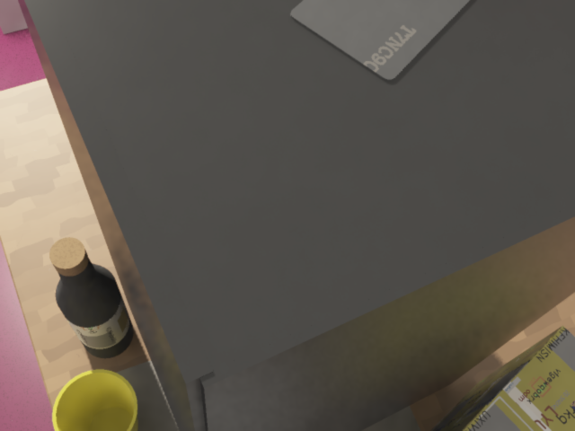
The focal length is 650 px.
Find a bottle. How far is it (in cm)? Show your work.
Position in the image: (91, 300)
Edge pixels: (62, 313), (115, 280)
Apparent size = √((115 − 62)² + (313 − 280)²) = 62 px
True size ≈ 5.8 cm
Distance = focal length × true size / apparent size = 650 × 5.8 / 62 = 60.8 cm
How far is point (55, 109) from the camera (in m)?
0.904
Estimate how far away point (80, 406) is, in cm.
67.0
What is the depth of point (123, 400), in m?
0.690
